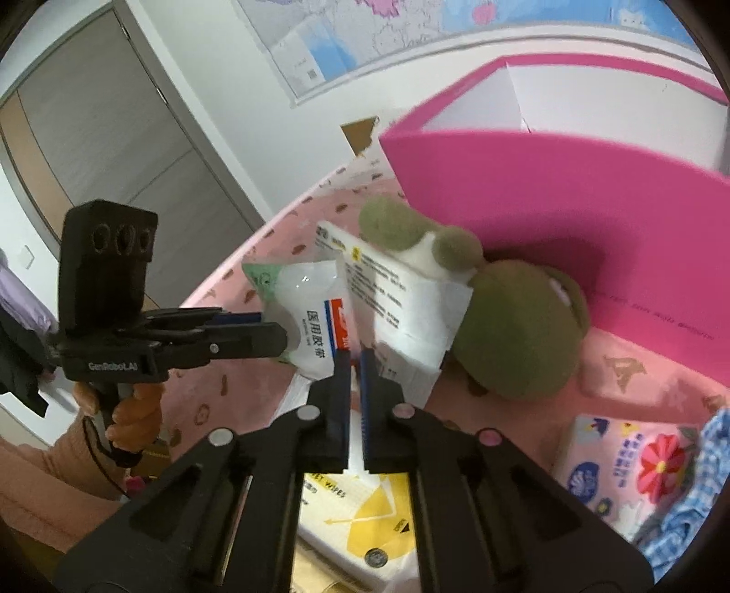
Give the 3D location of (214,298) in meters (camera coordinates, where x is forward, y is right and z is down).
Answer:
(0.320, -0.175, 0.016)

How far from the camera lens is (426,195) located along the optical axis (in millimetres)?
144

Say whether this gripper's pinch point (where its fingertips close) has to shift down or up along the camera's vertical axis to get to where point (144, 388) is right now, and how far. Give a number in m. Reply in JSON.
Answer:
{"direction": "down", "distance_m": 0.035}

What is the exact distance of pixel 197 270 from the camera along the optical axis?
121.9cm

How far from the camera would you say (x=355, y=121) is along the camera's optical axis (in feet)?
1.636

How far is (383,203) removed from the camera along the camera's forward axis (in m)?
0.121

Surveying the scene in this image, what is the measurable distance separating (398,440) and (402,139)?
127 millimetres

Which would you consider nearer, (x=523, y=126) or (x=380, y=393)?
(x=380, y=393)

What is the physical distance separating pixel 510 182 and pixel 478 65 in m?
0.298

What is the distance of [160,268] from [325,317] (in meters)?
1.320

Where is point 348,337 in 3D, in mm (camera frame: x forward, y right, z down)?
(126, -3, 24)

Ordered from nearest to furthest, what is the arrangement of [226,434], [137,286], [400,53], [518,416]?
[226,434], [518,416], [137,286], [400,53]

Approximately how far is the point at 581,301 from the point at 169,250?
55.37 inches

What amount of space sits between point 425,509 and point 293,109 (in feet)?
2.504

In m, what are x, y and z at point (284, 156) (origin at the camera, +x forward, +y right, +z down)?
(0.825, -0.227, -0.421)

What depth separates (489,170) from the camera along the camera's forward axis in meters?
0.101

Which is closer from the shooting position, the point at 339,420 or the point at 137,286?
the point at 339,420

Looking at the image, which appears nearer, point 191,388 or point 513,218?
point 513,218

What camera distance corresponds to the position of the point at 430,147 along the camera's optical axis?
0.114 metres

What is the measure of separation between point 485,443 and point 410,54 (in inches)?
17.78

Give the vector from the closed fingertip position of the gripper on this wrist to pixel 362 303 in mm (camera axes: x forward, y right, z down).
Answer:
(9, 3, -28)

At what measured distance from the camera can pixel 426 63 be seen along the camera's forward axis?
29.7 centimetres

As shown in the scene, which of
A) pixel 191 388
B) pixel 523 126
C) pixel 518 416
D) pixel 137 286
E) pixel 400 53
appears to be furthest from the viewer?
pixel 400 53

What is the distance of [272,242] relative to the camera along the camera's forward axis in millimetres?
350

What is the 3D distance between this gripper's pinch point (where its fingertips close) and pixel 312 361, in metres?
0.032

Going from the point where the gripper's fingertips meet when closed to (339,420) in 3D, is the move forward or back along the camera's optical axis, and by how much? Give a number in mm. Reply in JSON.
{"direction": "back", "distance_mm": 54}

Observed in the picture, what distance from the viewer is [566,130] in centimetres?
21.1
